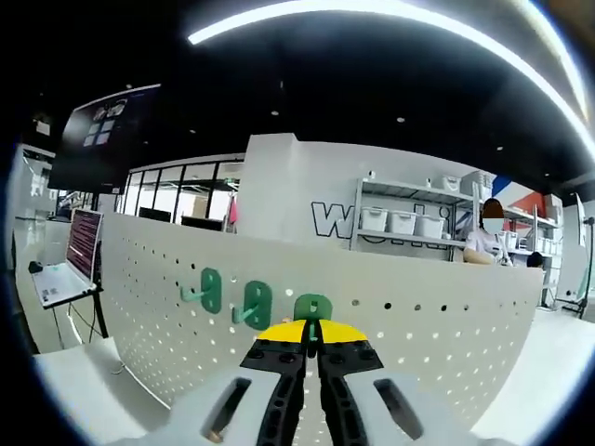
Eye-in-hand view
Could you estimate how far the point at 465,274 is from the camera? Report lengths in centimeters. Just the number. 12.2
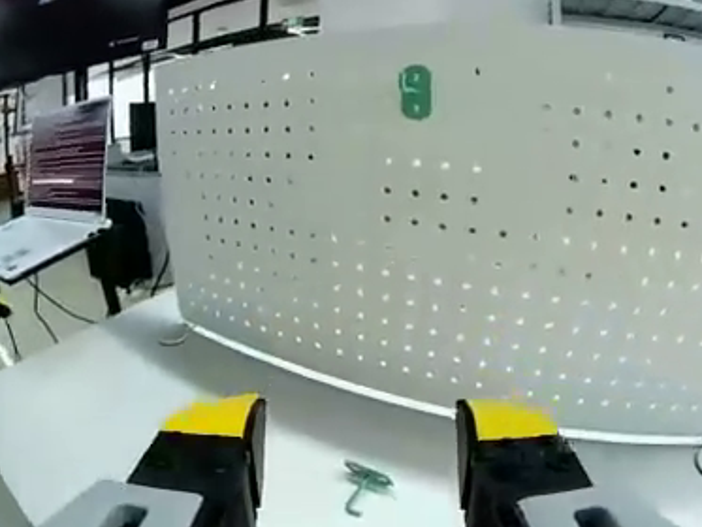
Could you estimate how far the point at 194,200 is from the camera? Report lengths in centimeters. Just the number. 45.6
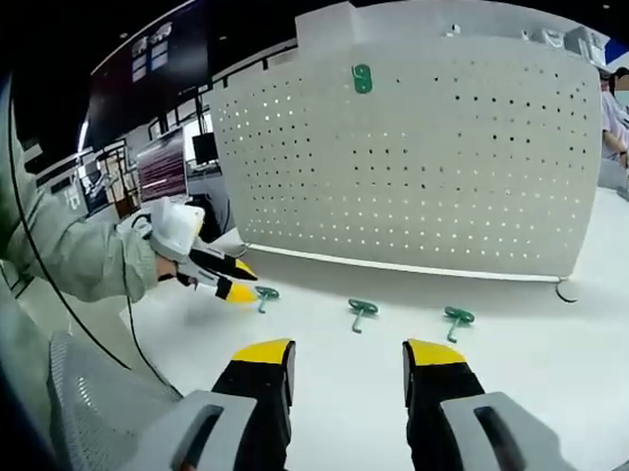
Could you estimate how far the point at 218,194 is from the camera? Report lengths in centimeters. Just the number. 248.2
